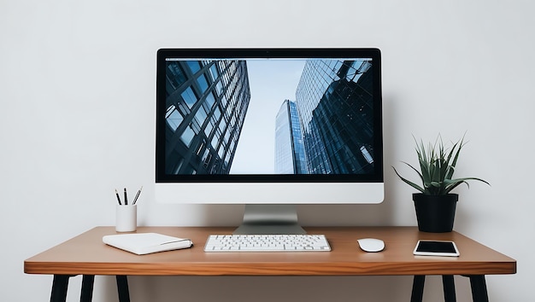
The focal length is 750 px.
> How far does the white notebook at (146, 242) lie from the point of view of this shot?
around 184 cm
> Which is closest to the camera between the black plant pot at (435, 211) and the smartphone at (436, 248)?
the smartphone
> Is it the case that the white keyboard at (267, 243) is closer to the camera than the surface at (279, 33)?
yes
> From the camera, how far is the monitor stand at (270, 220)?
around 207 cm
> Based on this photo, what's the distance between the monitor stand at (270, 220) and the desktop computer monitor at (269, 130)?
around 25 cm
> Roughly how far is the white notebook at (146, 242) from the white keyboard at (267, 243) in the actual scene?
around 30 cm
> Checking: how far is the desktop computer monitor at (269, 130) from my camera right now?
around 201 cm
